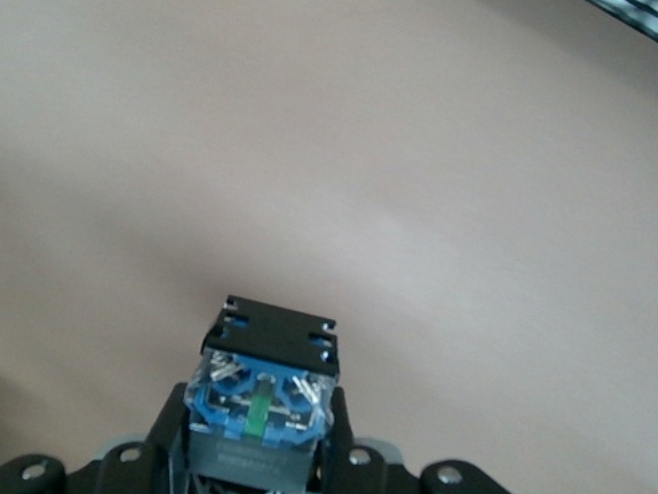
<question>Depth to the red button seen at (252, 438), please.</question>
<answer>128 mm.</answer>
<question>How far off is the red button seen at (252, 438) from pixel (80, 377)?</question>
<answer>283 mm.</answer>
<question>Find the distance between pixel (350, 490) and the camera.</question>
<answer>107 mm.</answer>
<question>farther from camera: pixel (228, 423) than pixel (646, 347)?</question>
<answer>No.</answer>
<question>Let me know the depth of pixel (80, 377).</question>
<answer>358 mm.</answer>
<question>Please tell me the depth of pixel (555, 222) as seen from the camera.</question>
<answer>359 mm.</answer>
<question>What depth does the camera see pixel (187, 135) at?</question>
<answer>362 mm.</answer>
<question>What's the distance from my viewpoint to pixel (38, 66)?</question>
<answer>363 mm.</answer>
